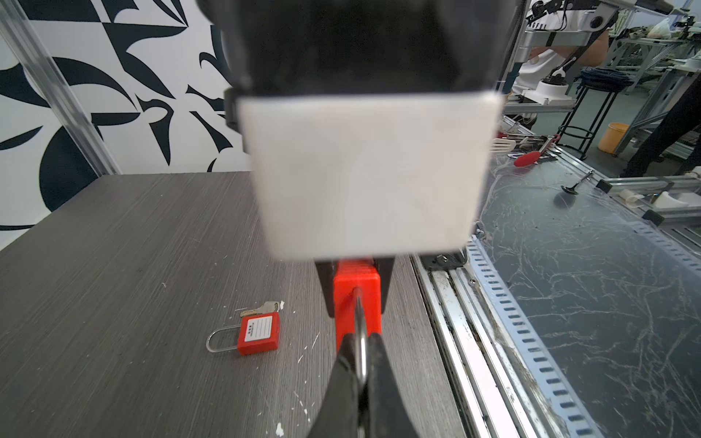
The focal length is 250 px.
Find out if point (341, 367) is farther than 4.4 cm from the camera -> yes
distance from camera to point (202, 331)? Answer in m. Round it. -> 0.33 m
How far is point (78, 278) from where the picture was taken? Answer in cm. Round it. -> 38 cm
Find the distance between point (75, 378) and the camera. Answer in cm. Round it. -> 28 cm
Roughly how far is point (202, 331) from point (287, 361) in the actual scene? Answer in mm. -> 126 mm
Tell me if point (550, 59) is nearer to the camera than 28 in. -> no
